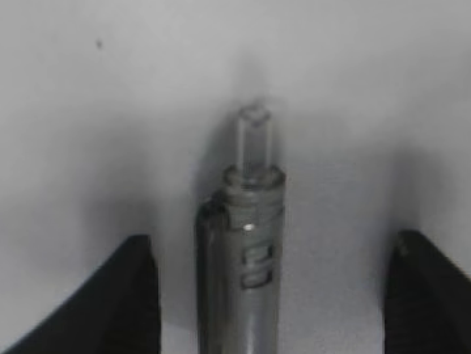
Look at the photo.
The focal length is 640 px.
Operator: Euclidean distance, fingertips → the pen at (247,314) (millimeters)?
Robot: Roughly 12 mm
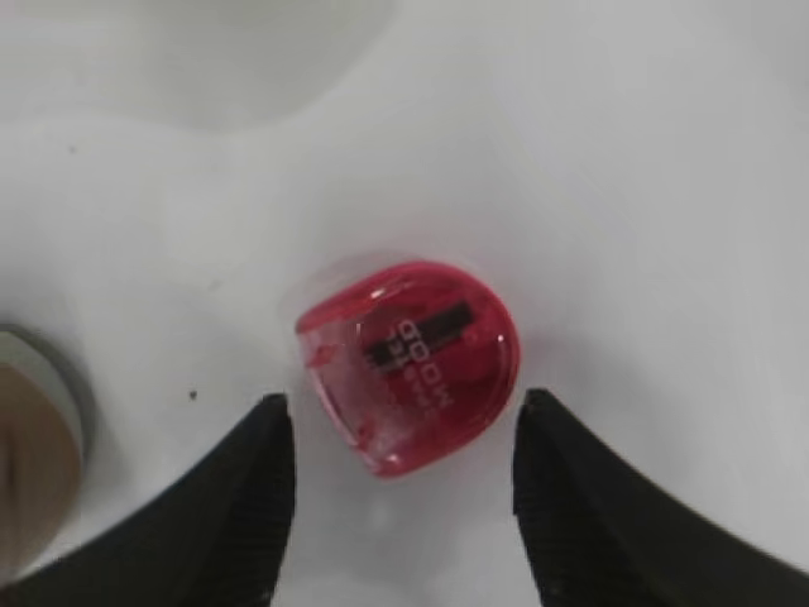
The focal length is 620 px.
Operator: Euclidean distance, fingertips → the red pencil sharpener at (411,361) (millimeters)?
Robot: Roughly 11 mm
